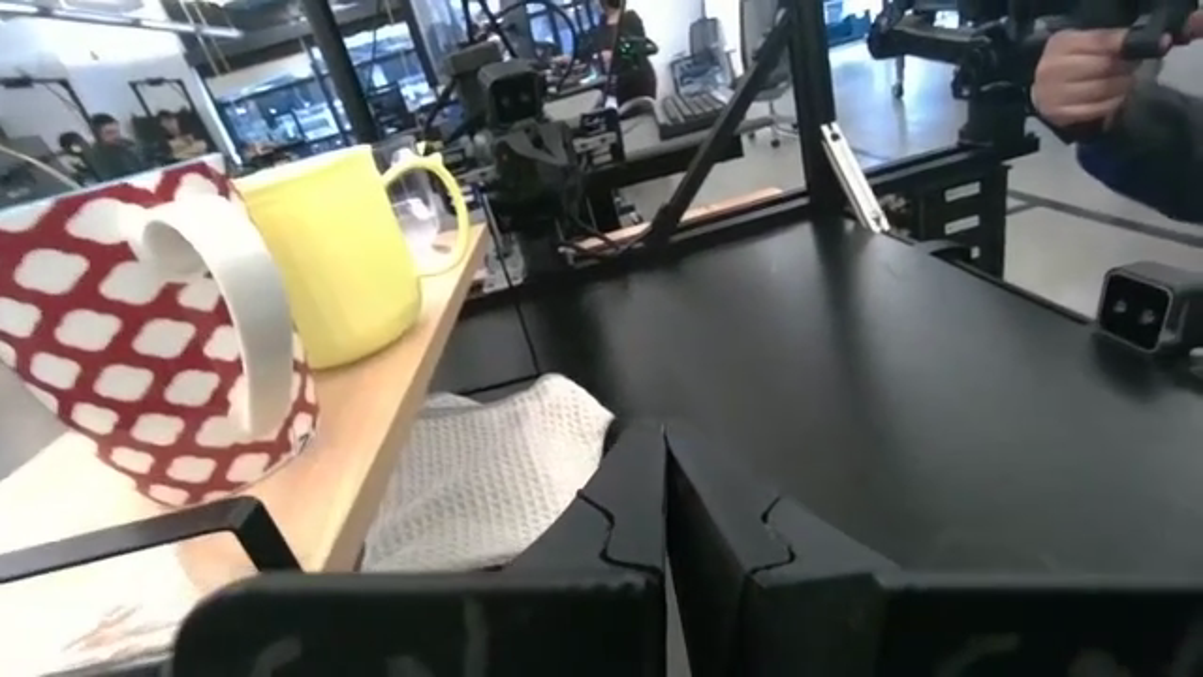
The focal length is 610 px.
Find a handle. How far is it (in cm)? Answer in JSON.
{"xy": [194, 236], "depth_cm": 16.0}
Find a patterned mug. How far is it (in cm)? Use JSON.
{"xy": [153, 346], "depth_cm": 17.7}
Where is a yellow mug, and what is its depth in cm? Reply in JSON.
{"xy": [320, 207], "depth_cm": 25.3}
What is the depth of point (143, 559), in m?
0.164
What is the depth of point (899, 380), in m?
0.405
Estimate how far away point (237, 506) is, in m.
0.136
